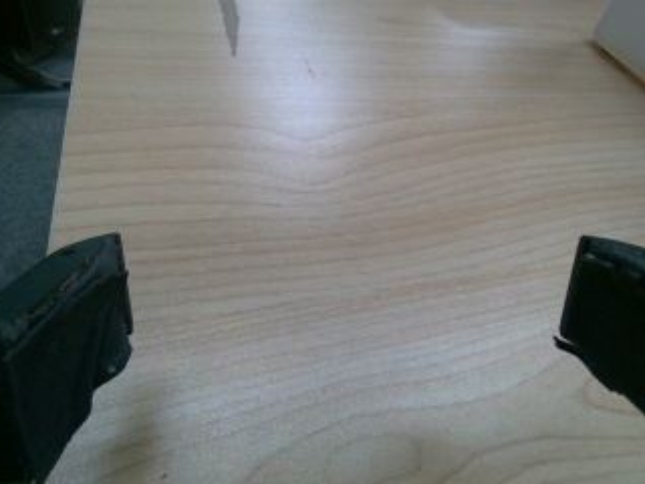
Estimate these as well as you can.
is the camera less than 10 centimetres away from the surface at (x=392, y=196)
no

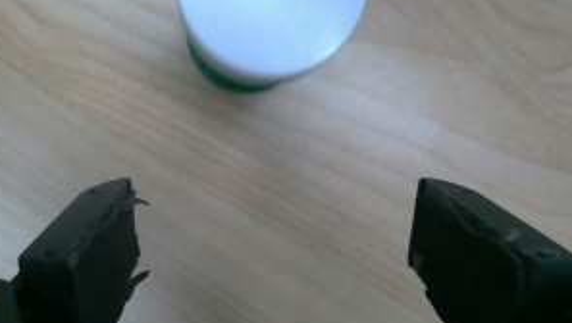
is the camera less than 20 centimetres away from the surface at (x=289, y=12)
yes

